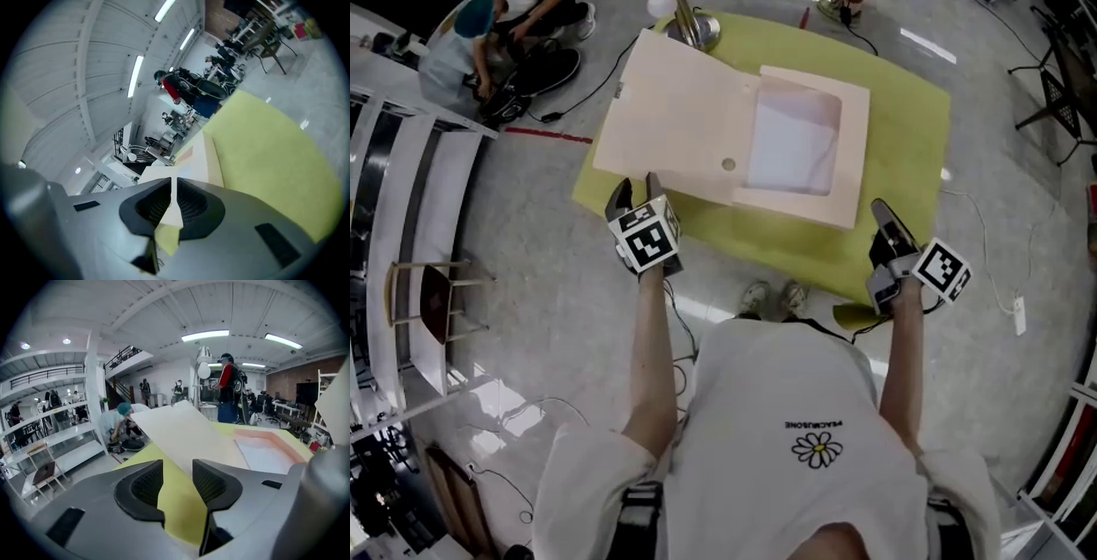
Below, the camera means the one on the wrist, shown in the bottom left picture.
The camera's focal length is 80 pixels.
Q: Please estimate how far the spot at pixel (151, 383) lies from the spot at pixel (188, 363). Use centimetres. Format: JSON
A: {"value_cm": 250}
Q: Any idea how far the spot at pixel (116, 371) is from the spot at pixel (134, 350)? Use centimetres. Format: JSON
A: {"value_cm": 185}
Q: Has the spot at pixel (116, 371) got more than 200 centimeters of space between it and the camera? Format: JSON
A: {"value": true}
